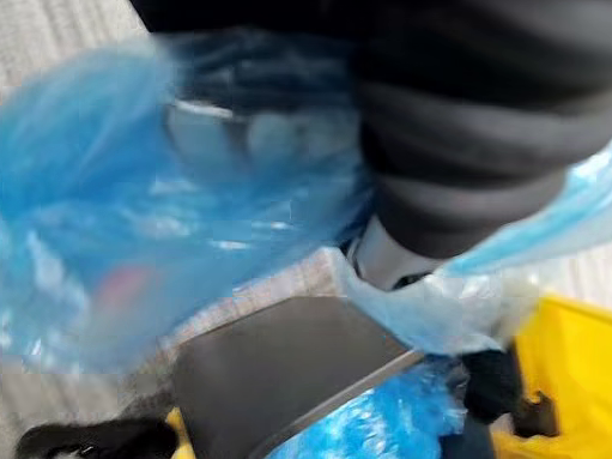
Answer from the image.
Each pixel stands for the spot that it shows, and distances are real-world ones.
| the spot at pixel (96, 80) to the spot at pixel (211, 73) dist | 3.1 centimetres |
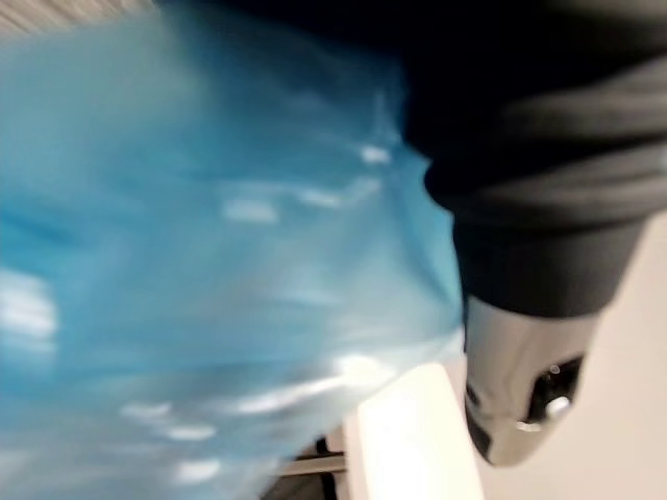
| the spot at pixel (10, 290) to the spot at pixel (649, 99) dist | 25.9 centimetres |
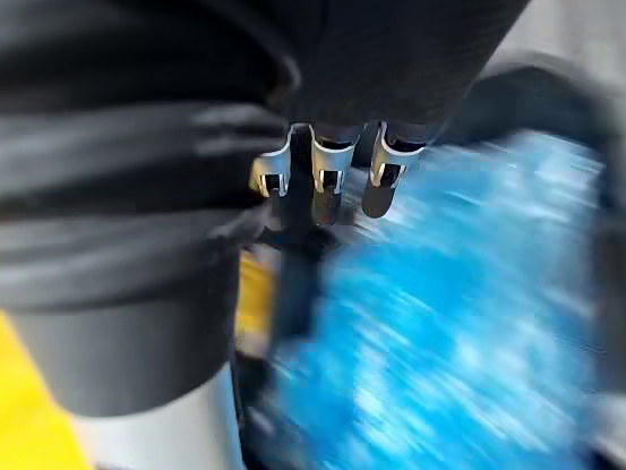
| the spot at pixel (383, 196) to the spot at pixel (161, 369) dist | 12.2 centimetres |
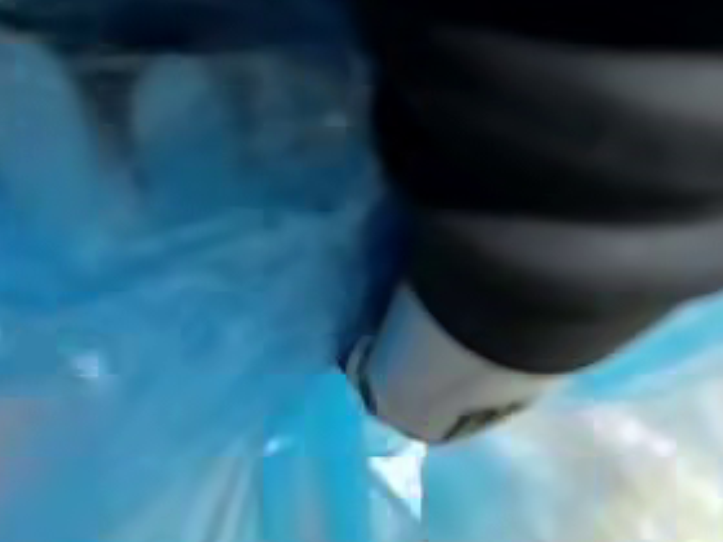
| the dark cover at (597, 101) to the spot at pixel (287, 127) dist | 3.9 centimetres |
